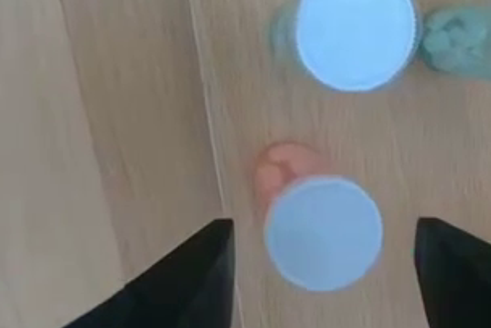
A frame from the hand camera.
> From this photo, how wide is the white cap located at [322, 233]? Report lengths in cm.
About 2.6 cm.
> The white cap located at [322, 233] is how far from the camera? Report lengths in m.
Estimated at 0.113 m.
